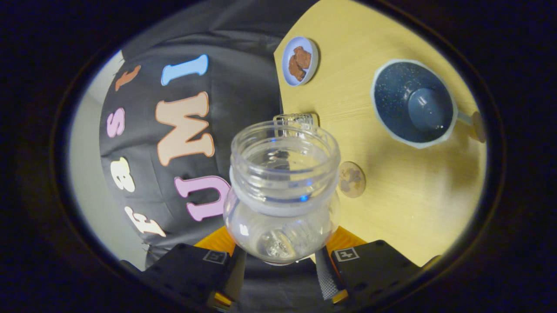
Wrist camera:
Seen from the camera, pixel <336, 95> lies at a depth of 27 centimeters.
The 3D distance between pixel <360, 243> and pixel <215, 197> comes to 70 centimeters.
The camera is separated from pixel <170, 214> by 58 centimeters.
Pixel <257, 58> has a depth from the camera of 54 centimeters.
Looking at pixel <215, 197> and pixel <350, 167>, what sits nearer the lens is pixel <350, 167>.
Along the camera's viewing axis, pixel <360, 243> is 8 centimeters out.
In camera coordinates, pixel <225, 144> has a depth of 61 centimeters.
